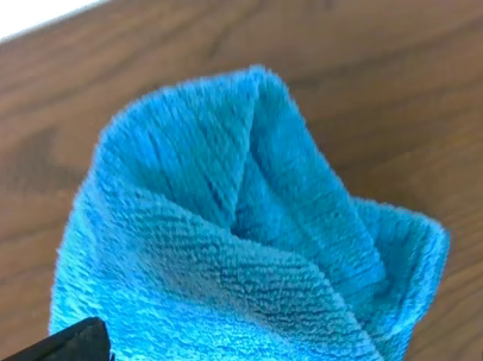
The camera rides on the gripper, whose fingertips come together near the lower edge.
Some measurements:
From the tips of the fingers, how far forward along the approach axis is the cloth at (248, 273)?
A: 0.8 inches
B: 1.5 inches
B
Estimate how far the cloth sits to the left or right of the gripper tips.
Left by 0.6 inches.
